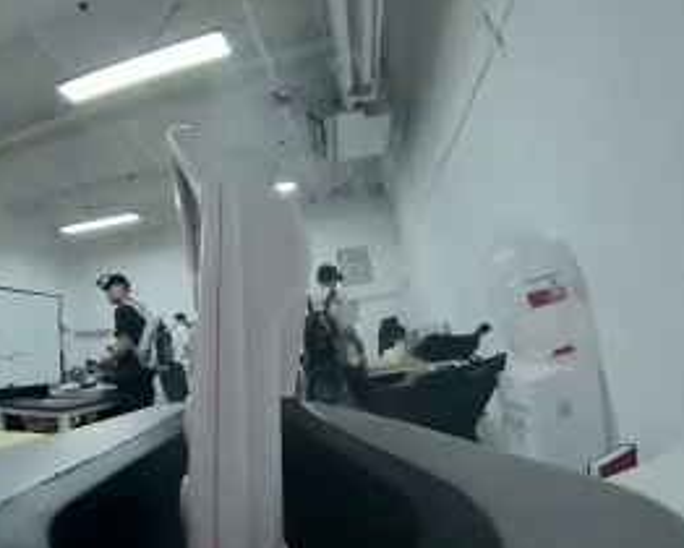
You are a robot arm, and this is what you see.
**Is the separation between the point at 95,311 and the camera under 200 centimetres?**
nope

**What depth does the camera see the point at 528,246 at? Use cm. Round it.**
Its depth is about 151 centimetres.

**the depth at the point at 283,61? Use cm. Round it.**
325 centimetres from the camera.

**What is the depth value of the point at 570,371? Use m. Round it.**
1.35 metres, roughly.

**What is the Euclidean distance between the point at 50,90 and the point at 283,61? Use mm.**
~2336 millimetres

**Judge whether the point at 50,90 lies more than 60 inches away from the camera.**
yep

